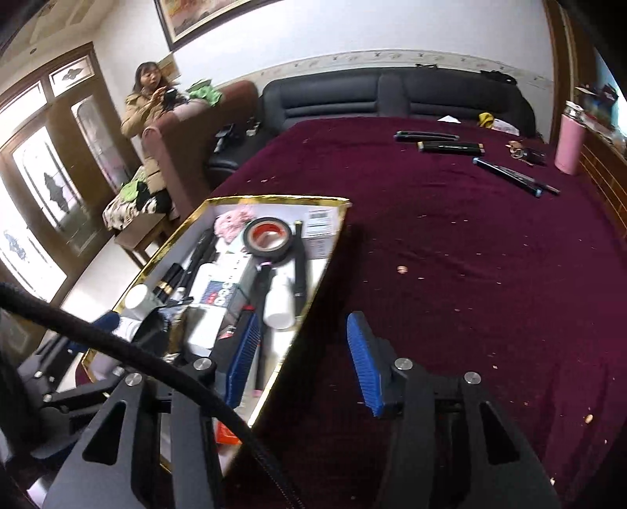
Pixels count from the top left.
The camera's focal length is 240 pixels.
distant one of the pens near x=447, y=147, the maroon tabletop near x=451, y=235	The pens
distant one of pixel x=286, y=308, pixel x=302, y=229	Pixel x=302, y=229
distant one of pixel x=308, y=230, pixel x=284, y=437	Pixel x=308, y=230
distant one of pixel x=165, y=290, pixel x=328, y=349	Pixel x=165, y=290
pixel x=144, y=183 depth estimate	146 centimetres
